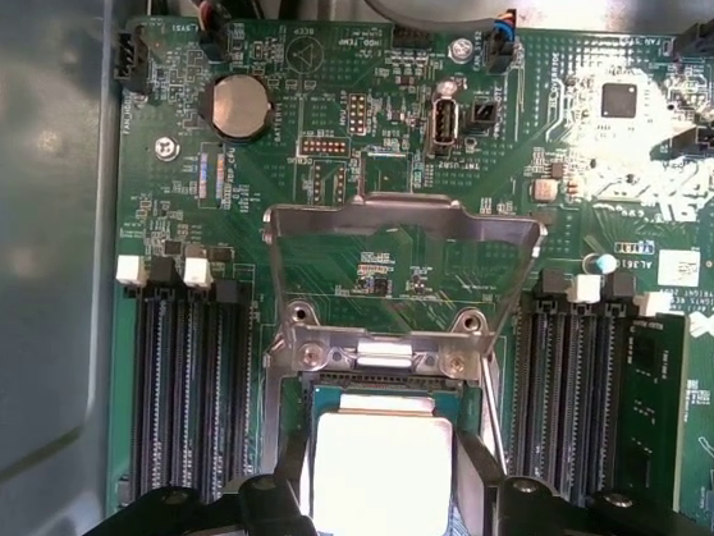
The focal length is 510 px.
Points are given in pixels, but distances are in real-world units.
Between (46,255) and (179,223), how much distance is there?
0.043 meters

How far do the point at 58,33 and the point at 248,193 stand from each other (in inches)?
2.65

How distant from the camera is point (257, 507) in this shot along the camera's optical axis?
0.291ft

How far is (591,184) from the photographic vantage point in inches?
6.52

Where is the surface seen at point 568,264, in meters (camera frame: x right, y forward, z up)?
(0.069, 0.165, 0.001)

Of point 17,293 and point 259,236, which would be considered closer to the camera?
point 17,293

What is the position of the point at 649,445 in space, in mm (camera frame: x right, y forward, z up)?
(84, 144, -51)

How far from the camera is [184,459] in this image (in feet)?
0.535

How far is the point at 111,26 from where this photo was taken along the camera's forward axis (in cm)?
16.1

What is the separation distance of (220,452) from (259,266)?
0.207 ft

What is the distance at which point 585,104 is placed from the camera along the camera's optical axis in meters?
0.166

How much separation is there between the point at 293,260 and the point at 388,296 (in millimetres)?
33

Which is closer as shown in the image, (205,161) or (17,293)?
(17,293)

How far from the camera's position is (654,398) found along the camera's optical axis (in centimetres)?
14.2

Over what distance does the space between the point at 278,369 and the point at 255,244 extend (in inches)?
1.63

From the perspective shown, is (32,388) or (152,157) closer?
(32,388)

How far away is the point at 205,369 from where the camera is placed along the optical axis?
16.2 cm

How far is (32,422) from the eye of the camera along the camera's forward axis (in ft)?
0.426

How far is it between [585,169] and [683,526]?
11.3 cm

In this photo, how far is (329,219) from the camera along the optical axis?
10.9cm

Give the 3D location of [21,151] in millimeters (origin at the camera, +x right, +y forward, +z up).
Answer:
(-83, 123, 29)
